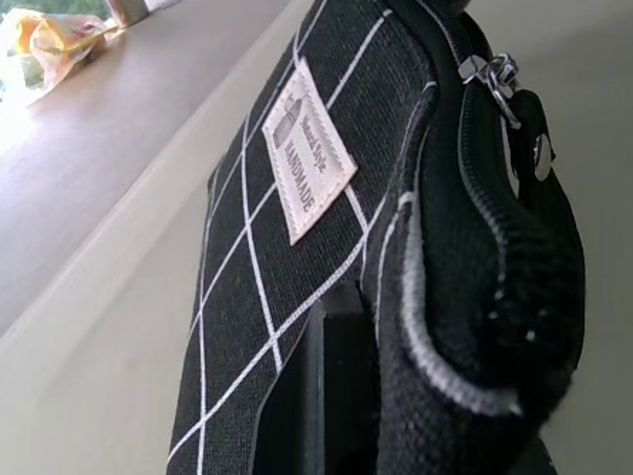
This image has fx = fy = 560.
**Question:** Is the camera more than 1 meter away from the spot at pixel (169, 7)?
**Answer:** no

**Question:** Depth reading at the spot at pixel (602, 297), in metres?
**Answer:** about 0.130 meters

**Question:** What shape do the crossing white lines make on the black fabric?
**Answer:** Diamonds

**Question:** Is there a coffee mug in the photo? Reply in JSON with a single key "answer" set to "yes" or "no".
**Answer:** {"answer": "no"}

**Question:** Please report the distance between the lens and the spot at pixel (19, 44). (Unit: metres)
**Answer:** about 0.578 meters

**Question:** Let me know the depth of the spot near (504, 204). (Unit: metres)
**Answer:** about 0.068 meters

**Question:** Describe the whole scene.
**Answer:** A close, tilted view shows a black fabric pouch with a crisscross pattern of white lines, a pale label reading "HANDMADE" and a zipper with a silver metal pull. A dark gripper part reaches in from the bottom edge against the pouch. Behind it are a pale surface and a greyish ledge, with a crumpled, colorful wrapper-like item in the bright upper left corner.

